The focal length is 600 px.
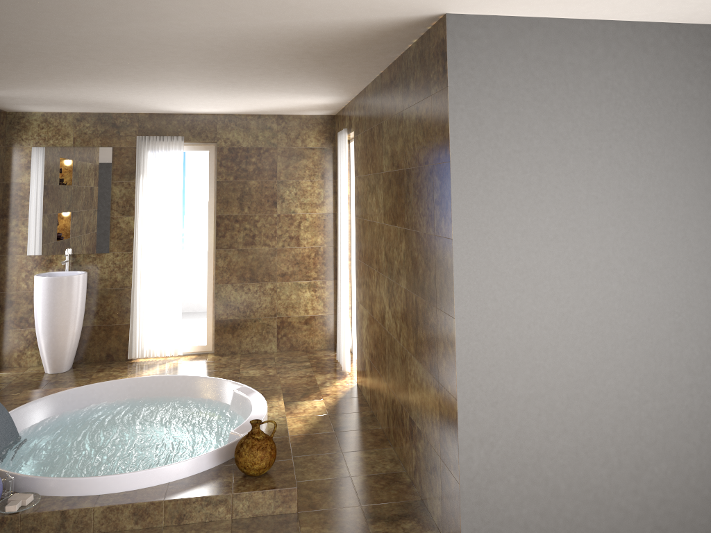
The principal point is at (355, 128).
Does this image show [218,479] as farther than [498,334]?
Yes

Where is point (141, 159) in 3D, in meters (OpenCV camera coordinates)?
(-2.21, 0.33, 6.22)

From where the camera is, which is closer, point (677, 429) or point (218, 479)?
point (677, 429)

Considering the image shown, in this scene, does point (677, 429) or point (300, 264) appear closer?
point (677, 429)

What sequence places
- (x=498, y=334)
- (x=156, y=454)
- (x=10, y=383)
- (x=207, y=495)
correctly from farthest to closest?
(x=10, y=383) > (x=156, y=454) > (x=207, y=495) > (x=498, y=334)

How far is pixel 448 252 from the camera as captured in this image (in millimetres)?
2817

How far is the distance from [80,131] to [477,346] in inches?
193

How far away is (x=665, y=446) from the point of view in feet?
9.33

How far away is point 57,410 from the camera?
432 centimetres

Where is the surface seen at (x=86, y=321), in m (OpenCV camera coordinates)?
(-2.68, 1.92, 5.97)

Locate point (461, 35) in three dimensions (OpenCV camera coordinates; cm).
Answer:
(51, -45, 289)

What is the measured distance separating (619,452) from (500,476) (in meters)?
0.60

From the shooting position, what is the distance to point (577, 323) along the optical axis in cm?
283

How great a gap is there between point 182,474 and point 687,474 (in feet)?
8.36

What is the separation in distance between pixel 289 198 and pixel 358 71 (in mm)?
2596

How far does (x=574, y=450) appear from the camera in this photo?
2763 mm

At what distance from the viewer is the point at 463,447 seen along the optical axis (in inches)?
105

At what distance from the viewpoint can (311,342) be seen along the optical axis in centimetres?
632

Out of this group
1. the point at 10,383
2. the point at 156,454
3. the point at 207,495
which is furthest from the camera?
the point at 10,383

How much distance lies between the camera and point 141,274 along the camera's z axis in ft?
19.9

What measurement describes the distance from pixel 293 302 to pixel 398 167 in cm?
316

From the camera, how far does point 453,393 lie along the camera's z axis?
2747 mm

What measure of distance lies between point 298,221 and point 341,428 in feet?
8.33
